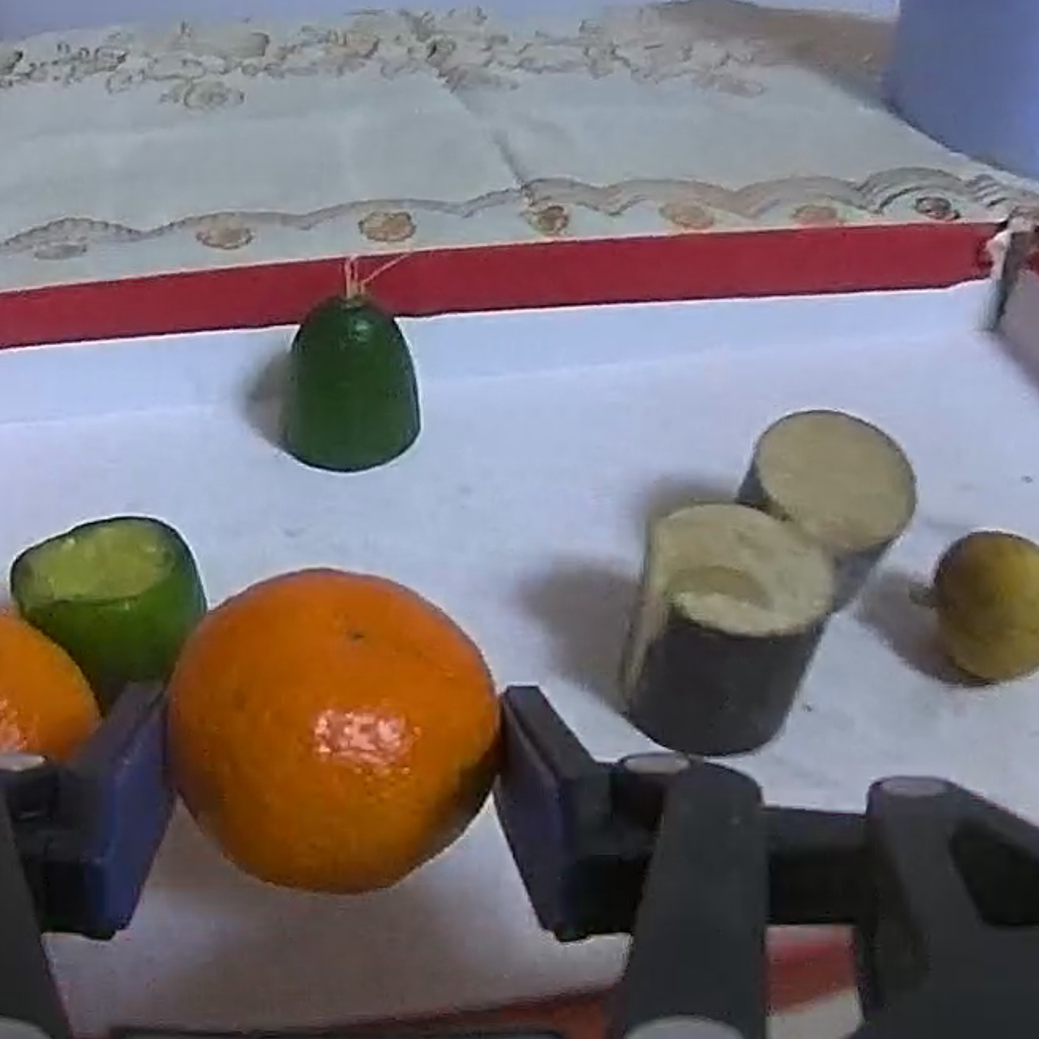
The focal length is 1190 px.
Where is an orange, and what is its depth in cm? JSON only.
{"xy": [334, 717], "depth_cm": 12.7}
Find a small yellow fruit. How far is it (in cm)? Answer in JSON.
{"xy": [1004, 594], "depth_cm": 20.0}
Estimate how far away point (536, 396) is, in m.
0.289
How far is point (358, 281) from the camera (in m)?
0.283
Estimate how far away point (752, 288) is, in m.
0.301
